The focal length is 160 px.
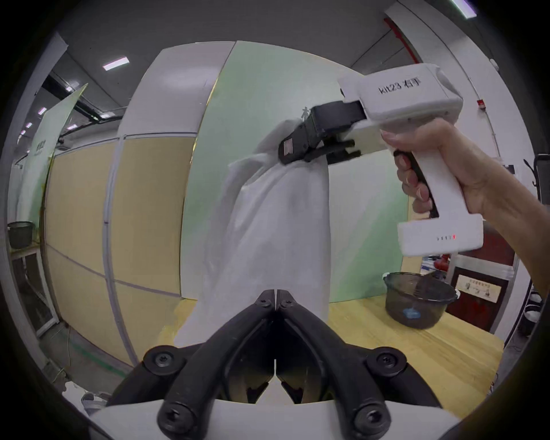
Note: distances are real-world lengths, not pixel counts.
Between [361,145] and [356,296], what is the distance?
78.1cm

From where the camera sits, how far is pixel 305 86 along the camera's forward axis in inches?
24.52

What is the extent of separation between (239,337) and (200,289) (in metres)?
0.611

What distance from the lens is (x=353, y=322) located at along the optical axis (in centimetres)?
50.4

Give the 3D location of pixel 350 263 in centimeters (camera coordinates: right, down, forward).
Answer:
(34.3, 19.5, 68.2)

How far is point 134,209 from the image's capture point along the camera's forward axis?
500mm

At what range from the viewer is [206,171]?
55.3 centimetres

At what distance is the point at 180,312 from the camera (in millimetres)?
456

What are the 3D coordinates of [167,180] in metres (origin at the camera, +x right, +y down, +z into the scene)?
(-0.413, -0.155, 0.526)

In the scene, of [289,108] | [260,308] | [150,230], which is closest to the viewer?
[260,308]

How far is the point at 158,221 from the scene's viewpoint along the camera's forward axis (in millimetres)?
523

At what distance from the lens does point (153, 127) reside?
1.657 feet

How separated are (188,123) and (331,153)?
64.0 centimetres

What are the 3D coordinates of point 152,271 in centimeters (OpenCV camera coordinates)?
(-49.5, 20.4, 51.9)

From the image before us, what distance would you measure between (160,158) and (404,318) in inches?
45.36

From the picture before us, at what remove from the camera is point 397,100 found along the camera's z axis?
0.282 ft

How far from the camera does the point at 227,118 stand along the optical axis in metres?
0.561

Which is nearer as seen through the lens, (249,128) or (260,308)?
(260,308)

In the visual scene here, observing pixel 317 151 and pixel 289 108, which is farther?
pixel 289 108

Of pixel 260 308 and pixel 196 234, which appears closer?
pixel 260 308

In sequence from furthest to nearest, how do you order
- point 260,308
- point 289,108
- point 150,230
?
point 289,108, point 150,230, point 260,308

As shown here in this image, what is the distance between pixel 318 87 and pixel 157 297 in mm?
1238

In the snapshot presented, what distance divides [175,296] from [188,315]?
0.138 meters
